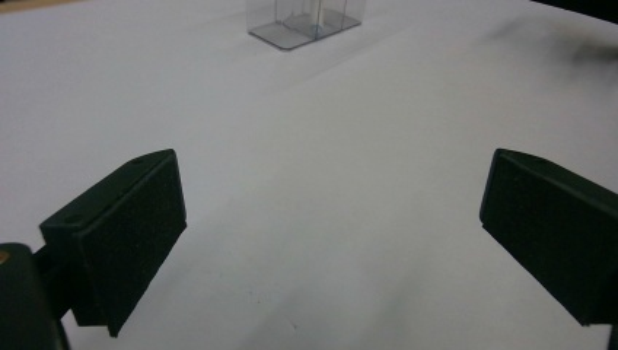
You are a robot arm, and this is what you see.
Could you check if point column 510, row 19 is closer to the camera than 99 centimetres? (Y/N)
Y
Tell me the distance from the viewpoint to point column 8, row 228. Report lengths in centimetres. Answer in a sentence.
Seen from the camera, point column 8, row 228 lies at a depth of 14.9 centimetres.
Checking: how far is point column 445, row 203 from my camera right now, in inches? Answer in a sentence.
Point column 445, row 203 is at a depth of 7.2 inches.
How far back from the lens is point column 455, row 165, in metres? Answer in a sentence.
The range from the camera to point column 455, row 165 is 0.207 metres.
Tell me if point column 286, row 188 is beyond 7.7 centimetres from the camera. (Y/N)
Y
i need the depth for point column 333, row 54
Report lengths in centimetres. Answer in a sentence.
In camera coordinates, point column 333, row 54 has a depth of 30.8 centimetres.
